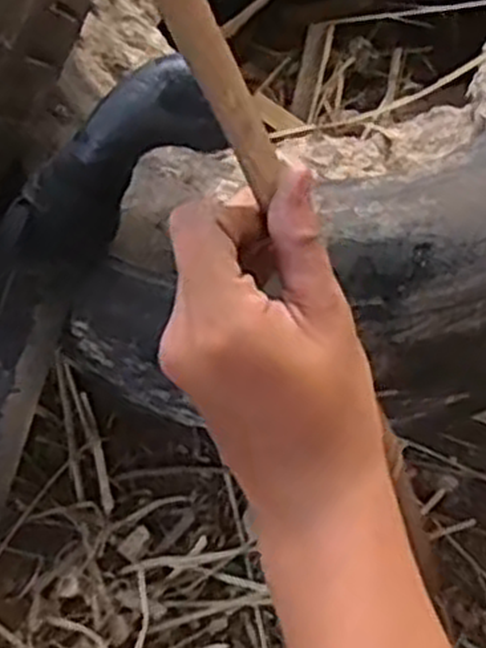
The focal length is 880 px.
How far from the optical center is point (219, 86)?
0.927 ft

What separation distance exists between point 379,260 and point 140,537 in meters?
0.28

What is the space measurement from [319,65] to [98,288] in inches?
14.31

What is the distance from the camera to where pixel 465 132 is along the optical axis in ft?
1.81

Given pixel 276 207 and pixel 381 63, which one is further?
pixel 381 63

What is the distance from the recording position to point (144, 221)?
465mm

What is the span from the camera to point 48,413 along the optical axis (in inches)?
25.41

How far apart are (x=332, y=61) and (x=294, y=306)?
1.566ft

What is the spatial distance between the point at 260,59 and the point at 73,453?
0.35m

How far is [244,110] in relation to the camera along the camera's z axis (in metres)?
0.29

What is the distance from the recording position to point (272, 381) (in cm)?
30.0

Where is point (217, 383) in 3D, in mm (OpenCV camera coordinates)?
(-9, 19, 306)

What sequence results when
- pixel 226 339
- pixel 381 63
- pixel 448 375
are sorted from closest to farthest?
1. pixel 226 339
2. pixel 448 375
3. pixel 381 63

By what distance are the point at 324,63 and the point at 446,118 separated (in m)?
0.20

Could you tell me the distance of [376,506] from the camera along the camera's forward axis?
318 mm

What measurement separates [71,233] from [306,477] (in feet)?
0.61

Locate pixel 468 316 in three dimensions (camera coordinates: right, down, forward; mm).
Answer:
(113, -4, 445)

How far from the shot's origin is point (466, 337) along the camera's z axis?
1.490 ft

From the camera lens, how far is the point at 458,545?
59.4 centimetres

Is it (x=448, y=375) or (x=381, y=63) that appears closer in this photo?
(x=448, y=375)

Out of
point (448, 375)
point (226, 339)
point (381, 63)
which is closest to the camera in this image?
point (226, 339)

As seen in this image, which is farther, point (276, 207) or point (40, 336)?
point (40, 336)

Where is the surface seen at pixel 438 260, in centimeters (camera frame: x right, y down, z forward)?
(9.9, -3.2, 44.3)
